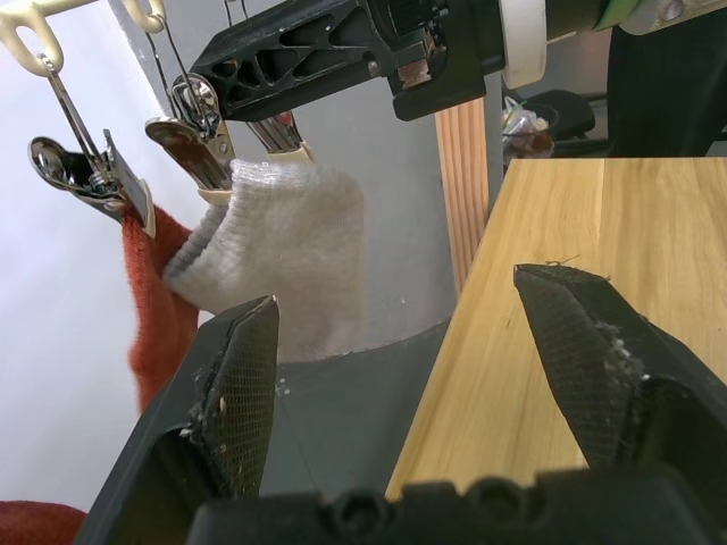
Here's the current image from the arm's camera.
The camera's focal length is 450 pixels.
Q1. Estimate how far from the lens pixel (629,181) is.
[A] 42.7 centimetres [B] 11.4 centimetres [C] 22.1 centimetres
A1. [A] 42.7 centimetres

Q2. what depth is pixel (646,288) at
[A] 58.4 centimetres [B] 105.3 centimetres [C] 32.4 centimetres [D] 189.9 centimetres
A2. [C] 32.4 centimetres

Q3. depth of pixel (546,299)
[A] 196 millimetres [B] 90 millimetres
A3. [B] 90 millimetres

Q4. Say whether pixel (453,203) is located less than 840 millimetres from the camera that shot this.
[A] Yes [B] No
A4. [A] Yes

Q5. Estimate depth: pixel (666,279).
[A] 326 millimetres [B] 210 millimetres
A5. [A] 326 millimetres

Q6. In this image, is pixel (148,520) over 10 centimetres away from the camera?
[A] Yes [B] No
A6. [B] No

